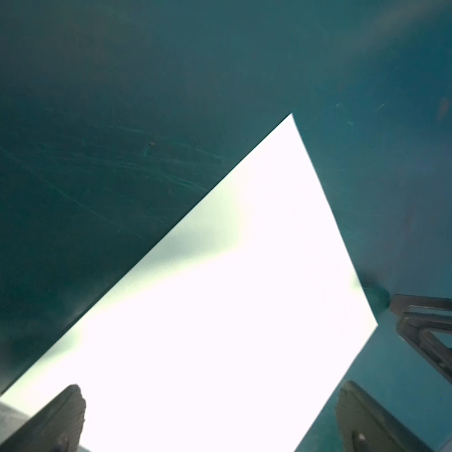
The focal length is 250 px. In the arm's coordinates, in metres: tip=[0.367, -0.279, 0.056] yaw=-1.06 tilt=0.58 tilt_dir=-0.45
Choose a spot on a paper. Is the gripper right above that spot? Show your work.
Paper: at (210, 353)
Going straight down, the gripper lands at: (165, 329)
Offset right in the picture ≈ 0.028 m
Offset up in the picture ≈ -0.021 m
Picture right, in the arm's axes = (cos(yaw), sin(yaw)) = (cos(-1.06), sin(-1.06)) = (0.489, -0.872)
Picture up, in the arm's axes = (-sin(yaw), cos(yaw)) = (0.872, 0.489)
Move = offset right × picture right + offset up × picture up = 0.028 × (0.489, -0.872) + (-0.021) × (0.872, 0.489) = (-0.005, -0.035) m
Goal = tip + move = (0.367, -0.279) + (-0.005, -0.035) = (0.362, -0.314) m
Length of the move = √((-0.005)² + (-0.035)²) = 0.035 m
Lined up (within 0.02 m)? 0.035 ≥ 0.02, so no
